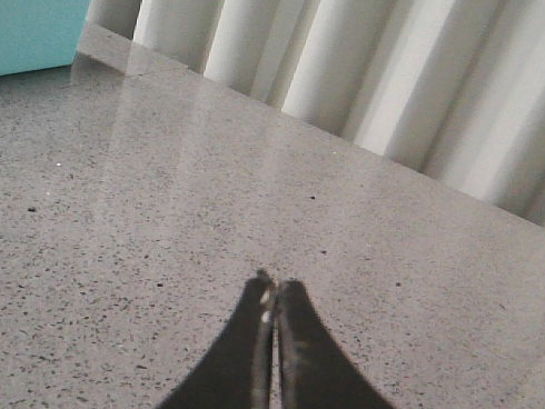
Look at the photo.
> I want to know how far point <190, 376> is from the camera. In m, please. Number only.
0.078
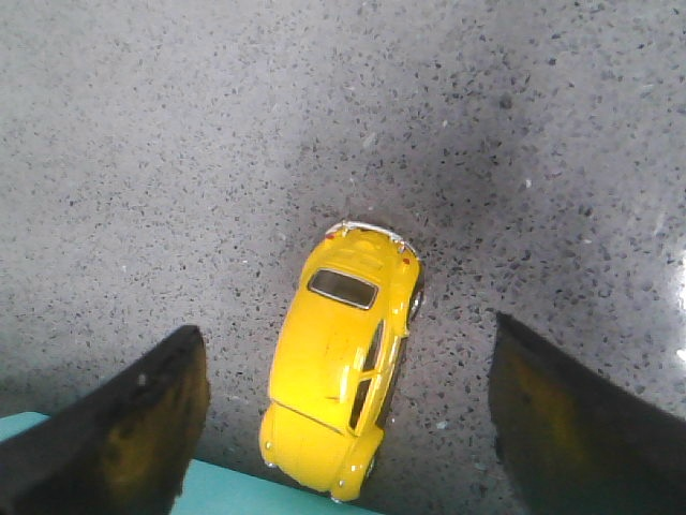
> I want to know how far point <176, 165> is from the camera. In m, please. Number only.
0.260
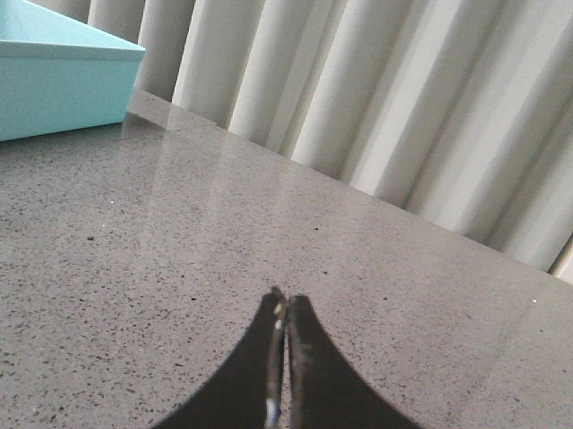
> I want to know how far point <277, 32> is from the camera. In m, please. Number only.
0.665
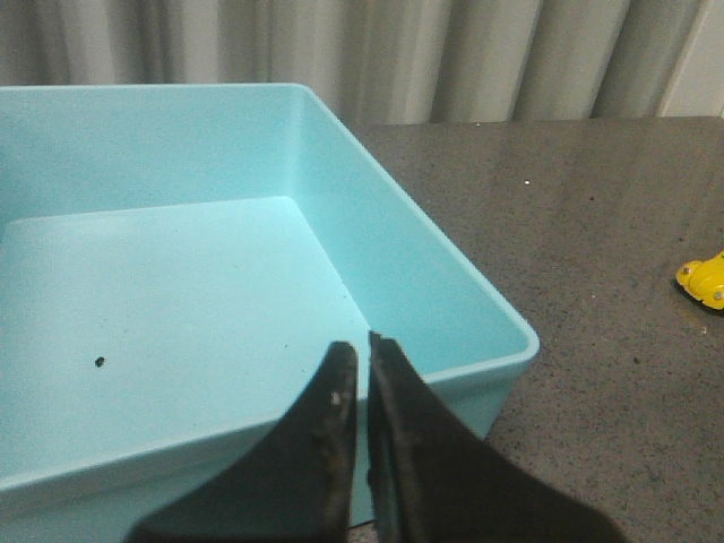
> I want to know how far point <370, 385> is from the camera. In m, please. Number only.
0.104
